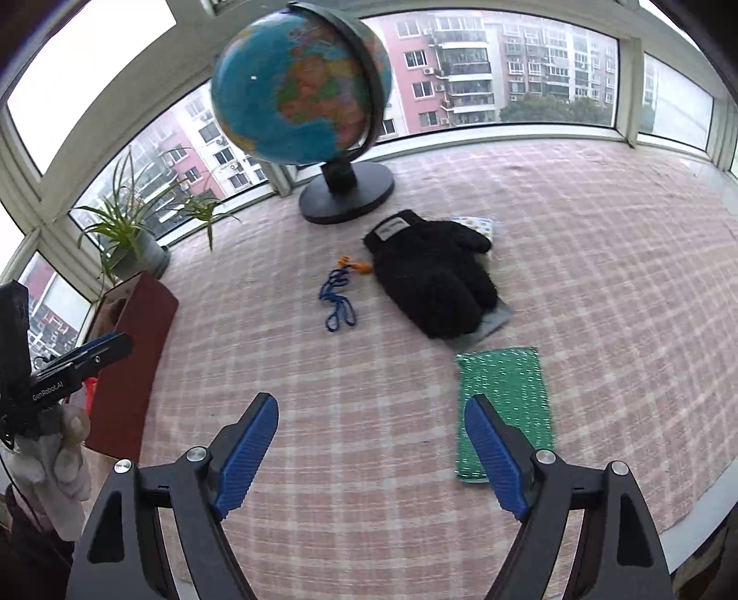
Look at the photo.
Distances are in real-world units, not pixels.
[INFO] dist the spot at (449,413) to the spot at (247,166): 61.0cm
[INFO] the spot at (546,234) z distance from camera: 31.8cm
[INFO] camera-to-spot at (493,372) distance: 23.1cm
